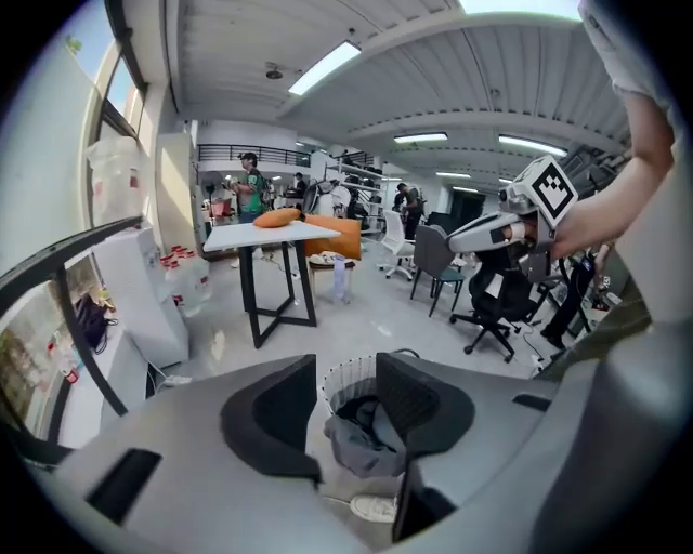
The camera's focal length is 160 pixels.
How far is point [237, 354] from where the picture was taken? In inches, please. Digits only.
35.6
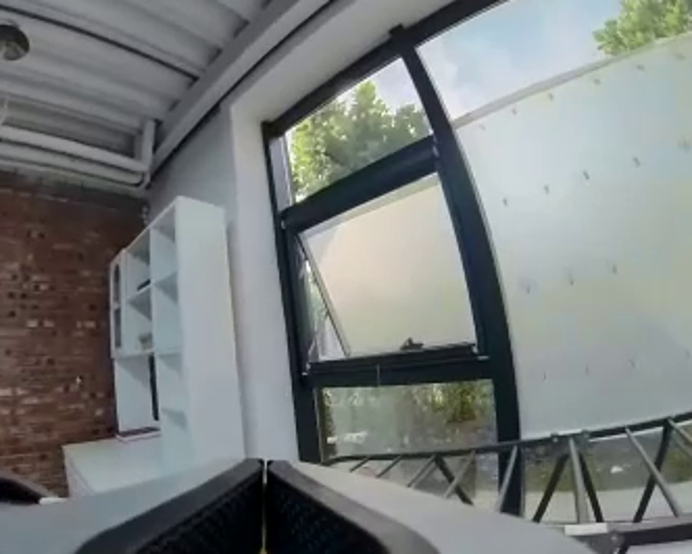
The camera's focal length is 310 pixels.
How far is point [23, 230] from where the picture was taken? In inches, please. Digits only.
50.9
